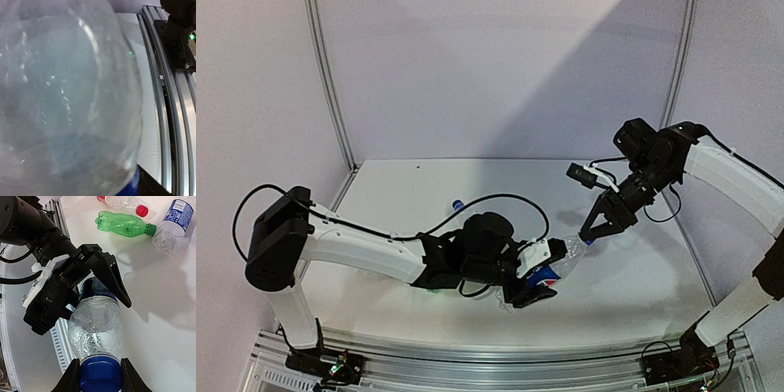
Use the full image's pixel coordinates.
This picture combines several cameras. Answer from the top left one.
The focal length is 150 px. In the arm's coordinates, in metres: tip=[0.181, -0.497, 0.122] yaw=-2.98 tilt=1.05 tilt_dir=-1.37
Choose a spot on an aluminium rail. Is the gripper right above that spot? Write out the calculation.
Aluminium rail: at (189, 123)
Spot straight below the gripper: (87, 181)
Error right in the picture ≈ 0.175 m
Error up in the picture ≈ 0.070 m
Picture right, in the arm's axes = (cos(yaw), sin(yaw)) = (cos(-2.98), sin(-2.98)) = (-0.987, -0.161)
Picture up, in the arm's axes = (-sin(yaw), cos(yaw)) = (0.161, -0.987)
Move = error right * picture right + error up * picture up = 0.175 * (-0.987, -0.161) + 0.070 * (0.161, -0.987) = (-0.161, -0.097) m
New position = tip + move = (0.181, -0.497) + (-0.161, -0.097) = (0.020, -0.594) m
Distance to move = sqrt((-0.161)^2 + (-0.097)^2) = 0.188 m
Lined up (within 0.02 m)? 0.188 >= 0.02, so no
